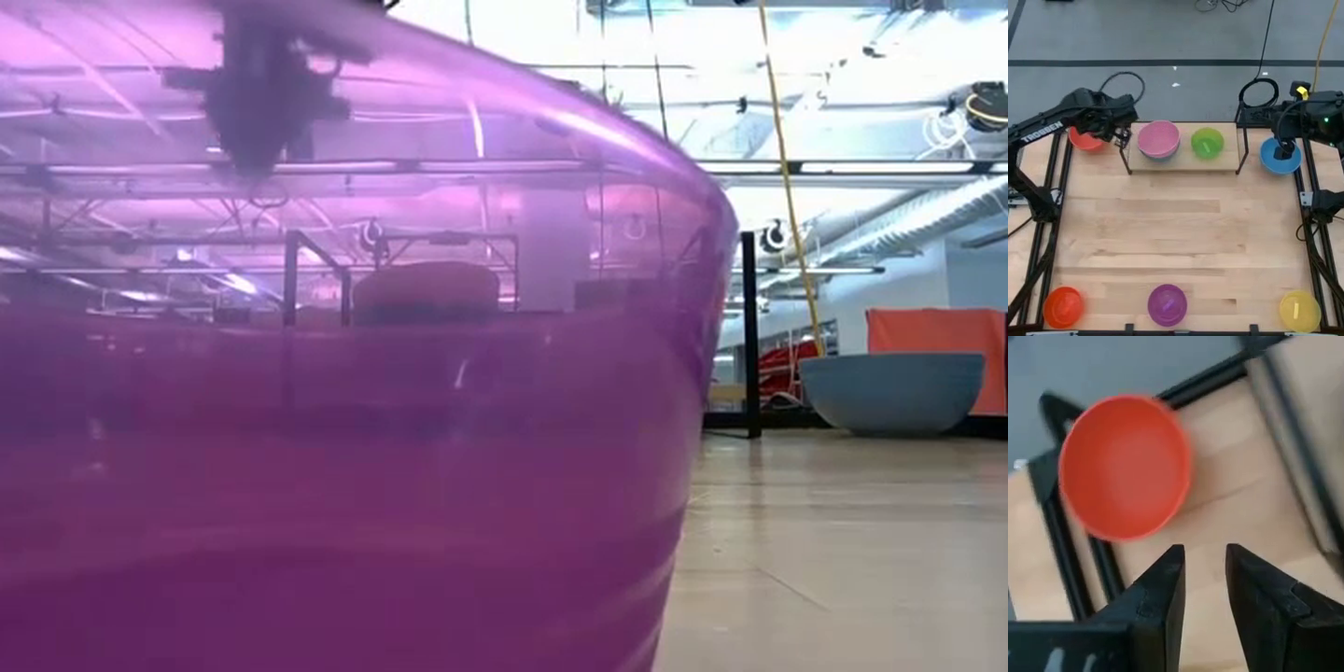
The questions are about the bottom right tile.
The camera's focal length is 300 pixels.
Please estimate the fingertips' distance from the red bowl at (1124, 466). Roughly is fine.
Around 11 in, I'd say.

